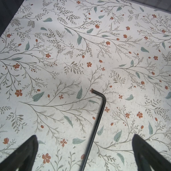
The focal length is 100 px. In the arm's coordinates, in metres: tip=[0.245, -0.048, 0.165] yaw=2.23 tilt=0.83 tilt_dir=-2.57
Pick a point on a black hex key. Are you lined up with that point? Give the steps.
Black hex key: pixel (97, 123)
Where the gripper would land, going straight down: (77, 130)
Gap right in the picture ≈ 0.049 m
Gap up in the picture ≈ 0.016 m
Picture right, in the arm's axes = (cos(yaw), sin(yaw)) = (cos(2.23), sin(2.23)) = (-0.612, 0.790)
Picture up, in the arm's axes = (-sin(yaw), cos(yaw)) = (-0.790, -0.612)
Move = gap right × picture right + gap up × picture up = 0.049 × (-0.612, 0.790) + 0.016 × (-0.790, -0.612) = (-0.043, 0.029) m
Goal = tip + move = (0.245, -0.048) + (-0.043, 0.029) = (0.202, -0.019) m
Length of the move = √((-0.043)² + 0.029²) = 0.052 m
Lined up (within 0.02 m)? 0.052 ≥ 0.02, so no
